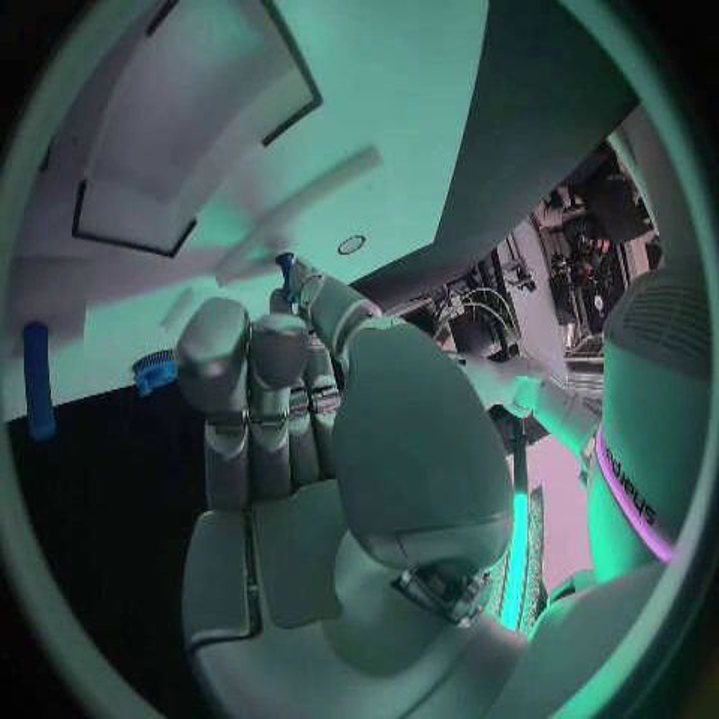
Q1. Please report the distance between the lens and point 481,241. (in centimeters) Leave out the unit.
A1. 29.0

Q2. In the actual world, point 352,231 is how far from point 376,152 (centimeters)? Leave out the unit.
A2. 5.6

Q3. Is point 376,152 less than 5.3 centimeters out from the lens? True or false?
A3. false

